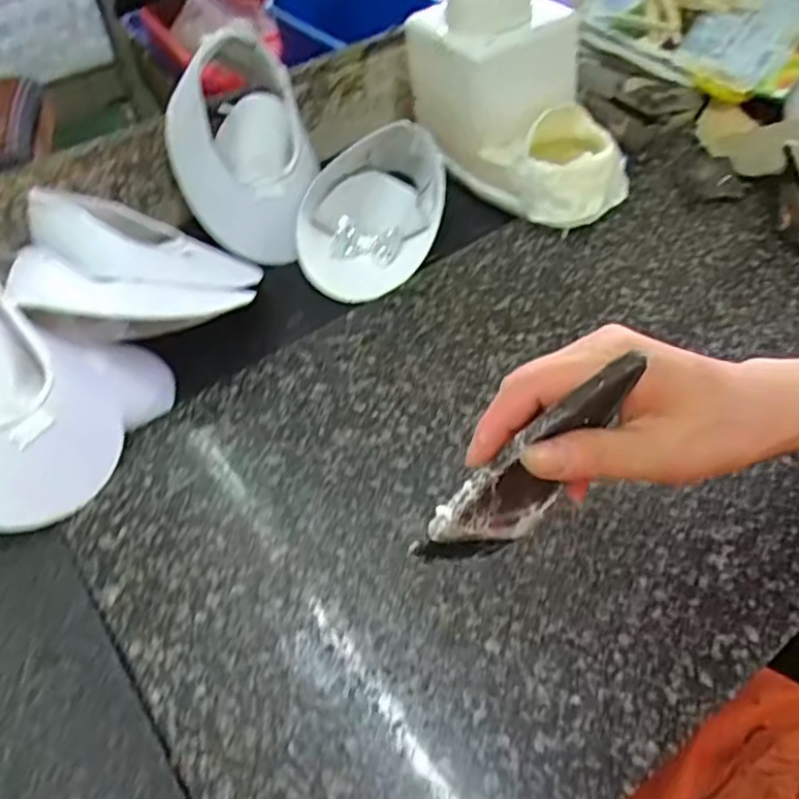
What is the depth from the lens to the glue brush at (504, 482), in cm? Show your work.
Opposite edges: (425, 560), (645, 356)
Real size parallel to the image plane ~ 13.0 cm
Size in the image = sqrt((645 - 425)**2 + (560 - 356)**2) = 300 px
Focal length ~ 710 px
Distance = focal length * real size / size in the image = 710 * 13.0 / 300 = 30.8 cm
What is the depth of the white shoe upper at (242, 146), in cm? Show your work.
Opposite edges: (208, 34), (286, 264)
Real size parallel to the image plane ~ 19.9 cm
Size in the image = sqrt((286 - 208)**2 + (264 - 34)**2) = 243 px
Distance = focal length * real size / size in the image = 710 * 19.9 / 243 = 58.1 cm
